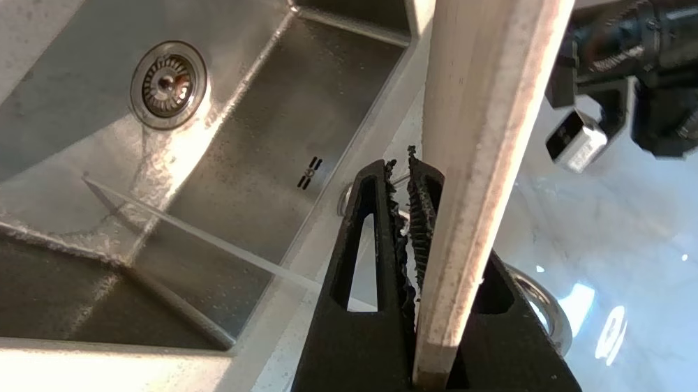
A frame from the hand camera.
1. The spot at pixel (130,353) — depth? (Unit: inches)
15.2
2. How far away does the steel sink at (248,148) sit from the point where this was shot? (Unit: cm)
63.3
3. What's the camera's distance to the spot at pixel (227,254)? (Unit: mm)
586
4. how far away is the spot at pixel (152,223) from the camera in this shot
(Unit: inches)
24.2
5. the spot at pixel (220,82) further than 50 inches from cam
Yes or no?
No
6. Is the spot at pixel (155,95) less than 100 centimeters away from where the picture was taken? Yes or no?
Yes
